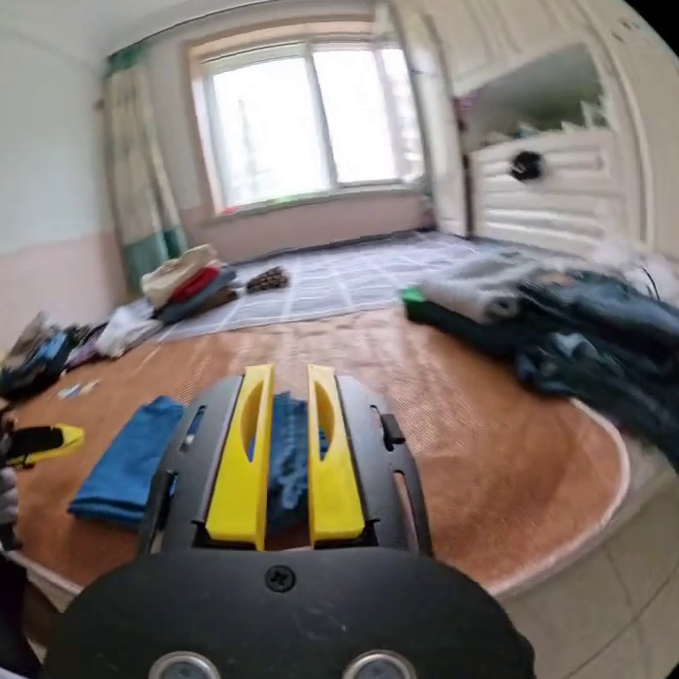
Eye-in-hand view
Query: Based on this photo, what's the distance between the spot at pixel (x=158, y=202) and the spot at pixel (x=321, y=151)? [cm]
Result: 202.7 centimeters
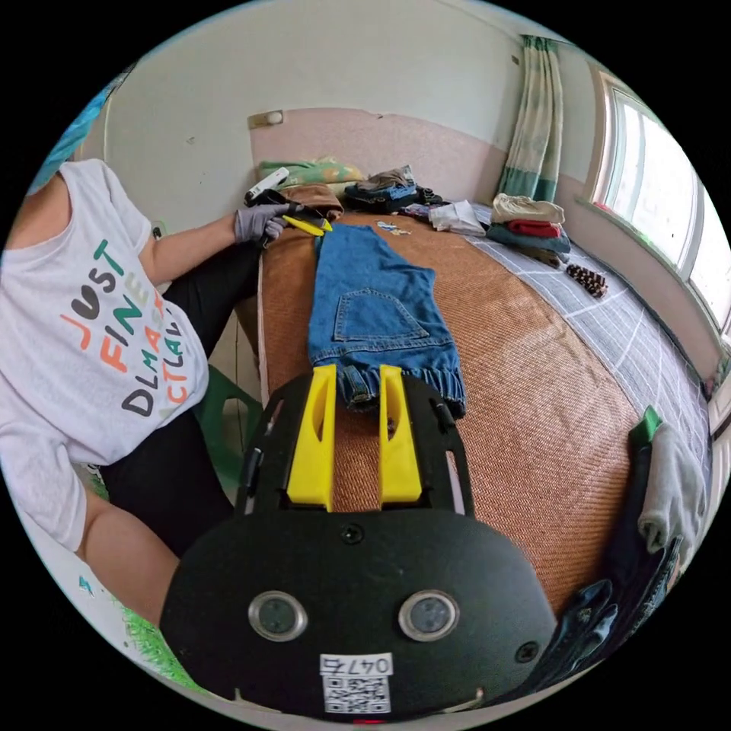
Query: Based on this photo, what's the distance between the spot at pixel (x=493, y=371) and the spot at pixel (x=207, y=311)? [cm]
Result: 94.3 centimeters
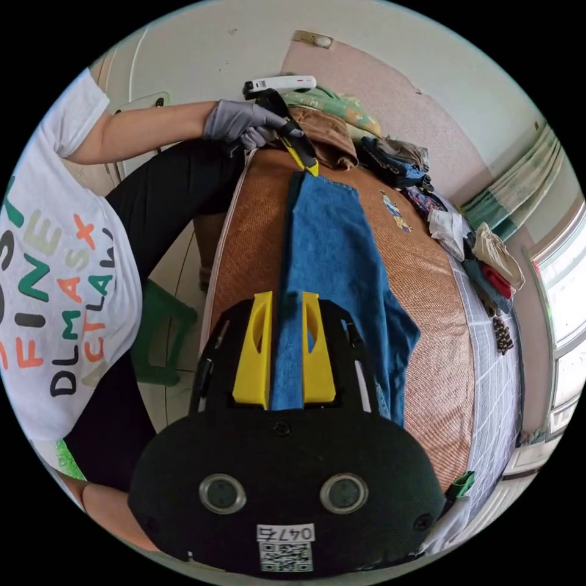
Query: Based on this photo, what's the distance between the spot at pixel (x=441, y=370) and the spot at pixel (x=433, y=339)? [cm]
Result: 11.2 centimeters
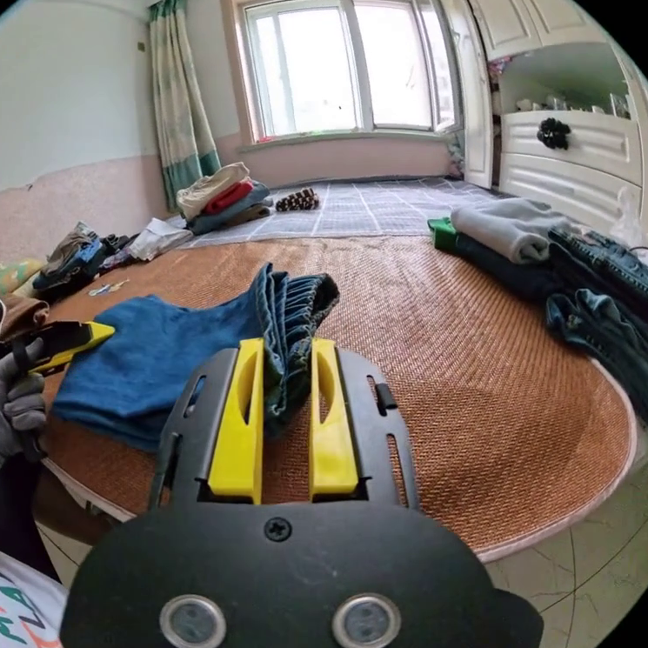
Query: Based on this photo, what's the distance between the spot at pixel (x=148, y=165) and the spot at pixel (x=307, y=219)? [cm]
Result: 244.1 centimeters
